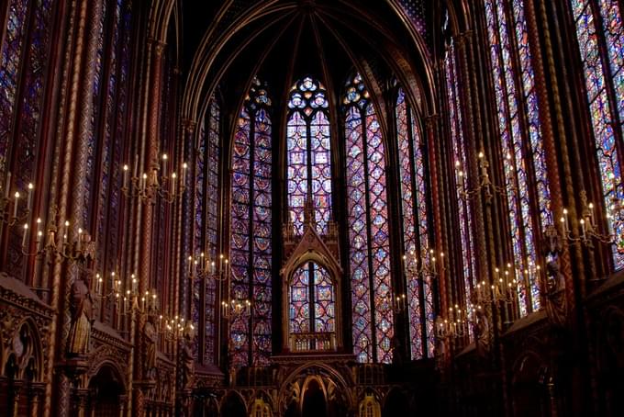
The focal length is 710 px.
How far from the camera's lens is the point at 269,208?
35875 mm

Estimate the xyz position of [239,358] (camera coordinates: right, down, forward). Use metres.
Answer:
(-3.32, 6.91, 32.88)

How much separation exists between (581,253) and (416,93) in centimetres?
1813

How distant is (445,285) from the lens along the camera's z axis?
27.3 metres

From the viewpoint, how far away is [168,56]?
1144 inches

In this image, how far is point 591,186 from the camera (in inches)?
626

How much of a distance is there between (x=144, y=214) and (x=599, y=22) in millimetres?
14008

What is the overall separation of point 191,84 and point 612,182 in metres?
20.1

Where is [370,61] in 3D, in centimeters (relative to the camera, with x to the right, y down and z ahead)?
(293, -740, 3584)

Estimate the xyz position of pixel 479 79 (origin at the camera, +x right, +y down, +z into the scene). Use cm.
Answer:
(551, -424, 2348)

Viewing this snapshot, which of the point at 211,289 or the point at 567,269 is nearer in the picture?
the point at 567,269

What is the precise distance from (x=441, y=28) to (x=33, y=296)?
20748 mm

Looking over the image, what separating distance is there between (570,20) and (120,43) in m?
13.4

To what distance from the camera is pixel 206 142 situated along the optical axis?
34156 millimetres

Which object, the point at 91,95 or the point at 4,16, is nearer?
the point at 4,16

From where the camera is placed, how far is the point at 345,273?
34188mm

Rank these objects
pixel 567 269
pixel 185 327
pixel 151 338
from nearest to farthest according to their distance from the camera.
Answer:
pixel 567 269 < pixel 151 338 < pixel 185 327

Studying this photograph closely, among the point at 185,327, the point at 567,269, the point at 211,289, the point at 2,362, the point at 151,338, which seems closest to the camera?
the point at 2,362

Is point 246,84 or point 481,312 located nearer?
point 481,312

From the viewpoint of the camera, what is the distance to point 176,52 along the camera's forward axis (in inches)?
1180

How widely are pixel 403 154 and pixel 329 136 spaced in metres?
4.34

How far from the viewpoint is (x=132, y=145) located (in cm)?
2261

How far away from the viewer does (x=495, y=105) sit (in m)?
22.7
